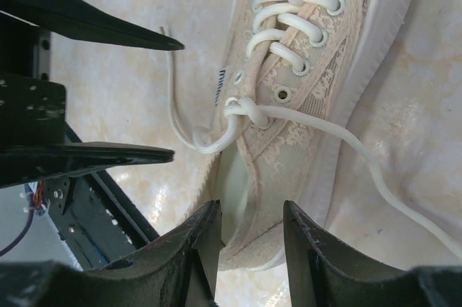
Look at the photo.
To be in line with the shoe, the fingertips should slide 3.0 cm to the right.
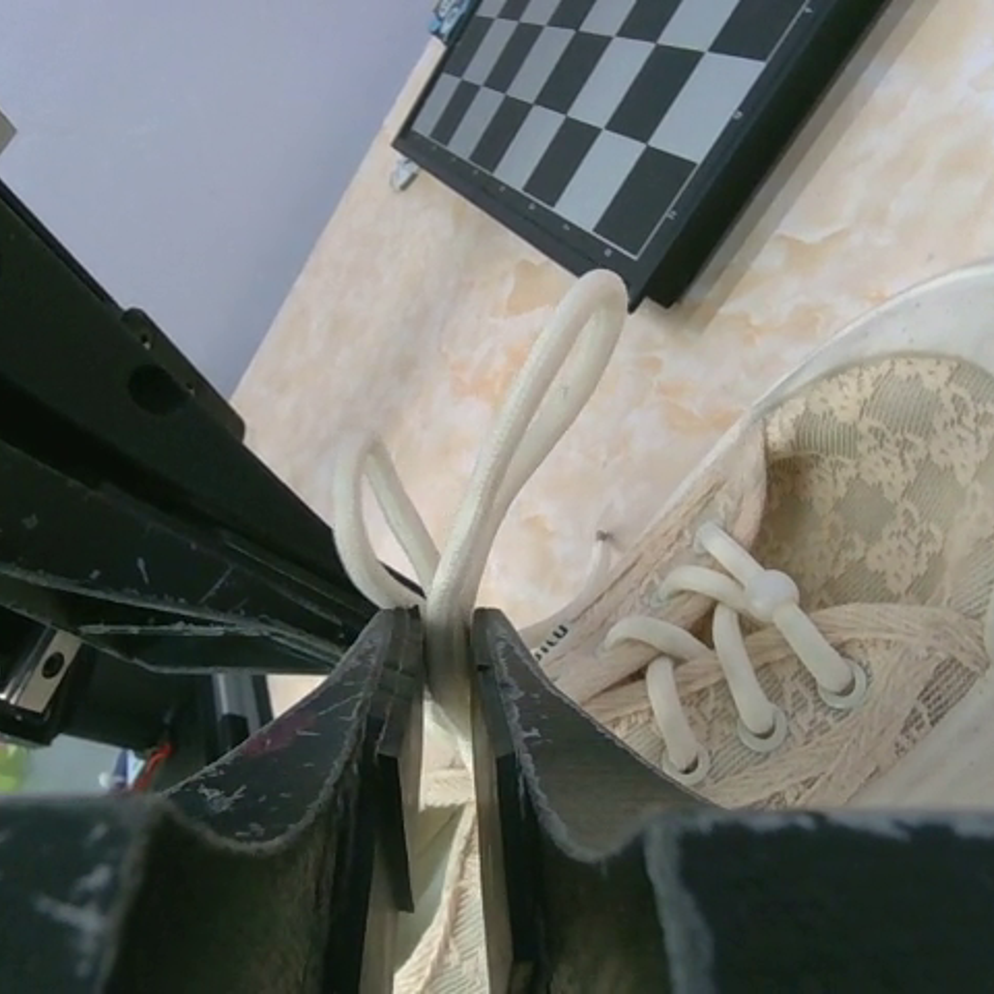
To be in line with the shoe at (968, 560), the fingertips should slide 8.8 cm to the right.
